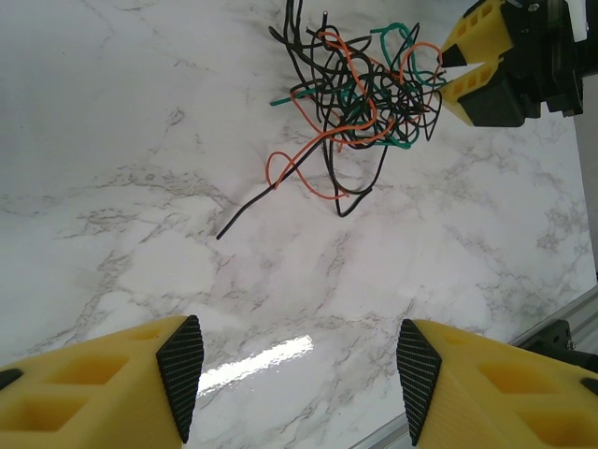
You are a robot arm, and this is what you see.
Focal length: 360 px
> Please determine how far apart the point at column 547, row 250 and the point at column 264, row 282 are. Measure in cm.
44.3
> The point at column 75, row 27 and the point at column 356, row 186: how much farther off is the second one, in cm?
11.0
> Range to the point at column 264, row 282, in cm?
26.7
> Is distance camera to the point at column 547, row 250 smaller than 78 centimeters?
Yes.
> does the point at column 283, row 186 sit closer to the lens than the point at column 388, row 282 does
Yes.
